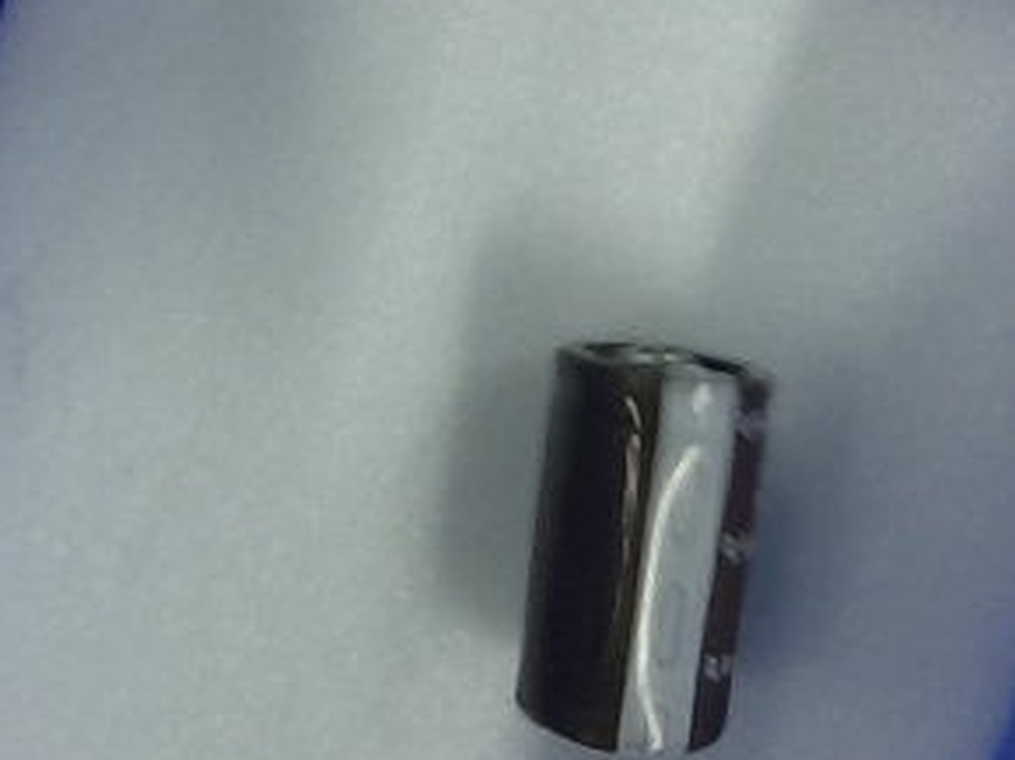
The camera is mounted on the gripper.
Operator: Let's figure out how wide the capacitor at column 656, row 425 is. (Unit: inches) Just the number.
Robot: 1.2
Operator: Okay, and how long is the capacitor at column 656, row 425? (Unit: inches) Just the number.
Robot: 2.4
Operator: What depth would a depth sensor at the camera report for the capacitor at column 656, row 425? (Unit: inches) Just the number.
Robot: 9.3
